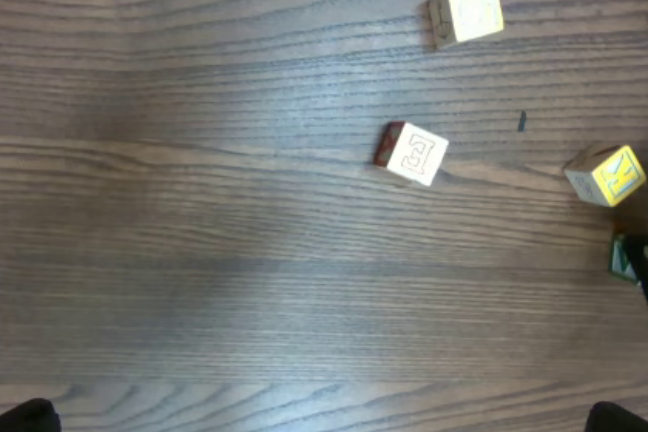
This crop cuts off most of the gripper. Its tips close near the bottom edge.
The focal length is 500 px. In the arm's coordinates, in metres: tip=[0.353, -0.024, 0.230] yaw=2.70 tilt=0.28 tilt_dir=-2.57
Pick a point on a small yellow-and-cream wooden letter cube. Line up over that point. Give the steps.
Small yellow-and-cream wooden letter cube: pixel (468, 16)
Spot straight below the gripper: (257, 222)
Offset right in the picture ≈ 0.119 m
Offset up in the picture ≈ 0.124 m
Picture right, in the arm's axes = (cos(yaw), sin(yaw)) = (cos(2.70), sin(2.70)) = (-0.904, 0.427)
Picture up, in the arm's axes = (-sin(yaw), cos(yaw)) = (-0.427, -0.904)
Move = offset right × picture right + offset up × picture up = 0.119 × (-0.904, 0.427) + 0.124 × (-0.427, -0.904) = (-0.161, -0.061) m
New position = tip + move = (0.353, -0.024) + (-0.161, -0.061) = (0.192, -0.085) m
Length of the move = √((-0.161)² + (-0.061)²) = 0.172 m
Lined up already (within 0.02 m)? 0.172 ≥ 0.02, so no
